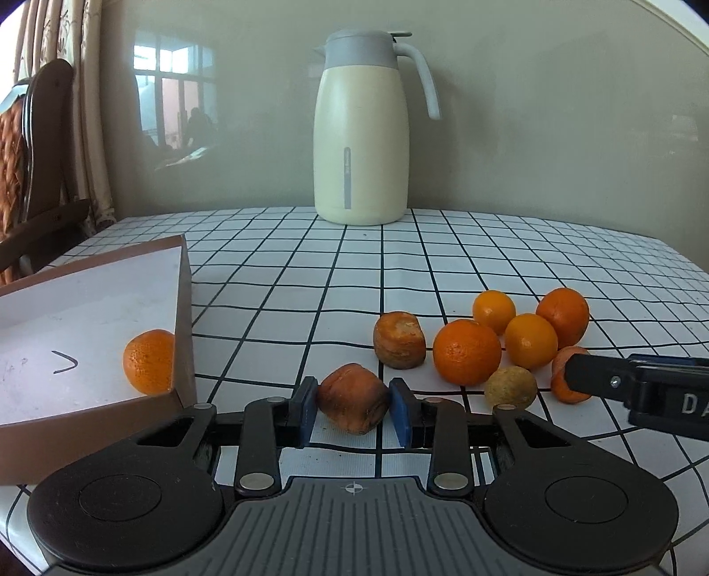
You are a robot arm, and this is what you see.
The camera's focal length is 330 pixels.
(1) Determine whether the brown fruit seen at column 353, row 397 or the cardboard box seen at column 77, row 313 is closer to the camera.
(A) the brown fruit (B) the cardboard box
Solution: A
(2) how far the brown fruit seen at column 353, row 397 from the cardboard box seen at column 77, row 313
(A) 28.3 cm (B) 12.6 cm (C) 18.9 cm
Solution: A
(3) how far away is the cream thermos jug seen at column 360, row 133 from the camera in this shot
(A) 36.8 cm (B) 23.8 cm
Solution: A
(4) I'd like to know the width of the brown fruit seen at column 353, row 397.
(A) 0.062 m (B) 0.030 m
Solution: B
